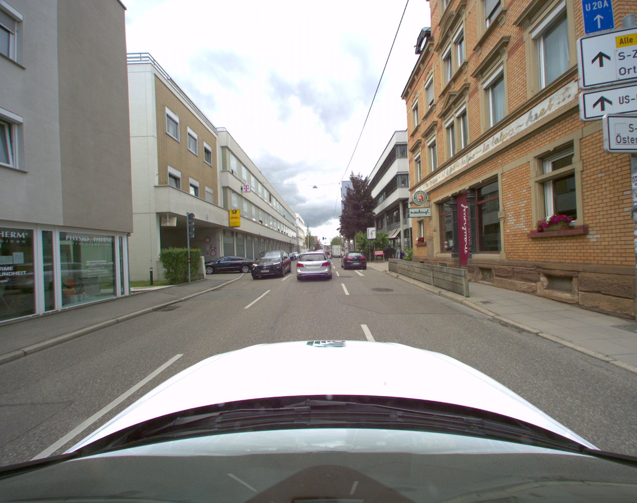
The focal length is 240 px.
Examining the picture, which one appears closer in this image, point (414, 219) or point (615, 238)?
point (615, 238)

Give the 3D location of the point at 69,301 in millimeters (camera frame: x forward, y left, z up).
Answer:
(7701, 8173, -1629)

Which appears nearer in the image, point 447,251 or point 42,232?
point 42,232

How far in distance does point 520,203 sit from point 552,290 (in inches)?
99.8

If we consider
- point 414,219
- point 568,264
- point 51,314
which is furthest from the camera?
point 414,219

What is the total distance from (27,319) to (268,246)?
36.6 metres

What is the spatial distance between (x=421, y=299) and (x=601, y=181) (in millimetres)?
4629

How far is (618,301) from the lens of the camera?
4.62 m

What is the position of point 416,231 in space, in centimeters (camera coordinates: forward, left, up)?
(1501, -588, 112)

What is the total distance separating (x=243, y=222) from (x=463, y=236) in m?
22.9

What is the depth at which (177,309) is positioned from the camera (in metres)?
7.46

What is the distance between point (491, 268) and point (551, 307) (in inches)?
117

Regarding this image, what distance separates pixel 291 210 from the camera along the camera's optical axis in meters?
67.5

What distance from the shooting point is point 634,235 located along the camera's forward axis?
402 centimetres

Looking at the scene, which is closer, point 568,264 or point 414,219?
point 568,264

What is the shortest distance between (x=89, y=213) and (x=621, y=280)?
46.3 feet

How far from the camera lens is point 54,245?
708cm

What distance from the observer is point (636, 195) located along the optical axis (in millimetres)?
4017

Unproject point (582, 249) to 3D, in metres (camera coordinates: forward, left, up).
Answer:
(5.34, -5.82, 0.01)

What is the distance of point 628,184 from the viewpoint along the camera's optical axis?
161 inches

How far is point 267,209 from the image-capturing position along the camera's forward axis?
1541 inches

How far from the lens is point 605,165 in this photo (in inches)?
191

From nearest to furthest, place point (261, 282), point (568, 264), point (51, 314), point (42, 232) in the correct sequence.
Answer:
1. point (568, 264)
2. point (51, 314)
3. point (42, 232)
4. point (261, 282)
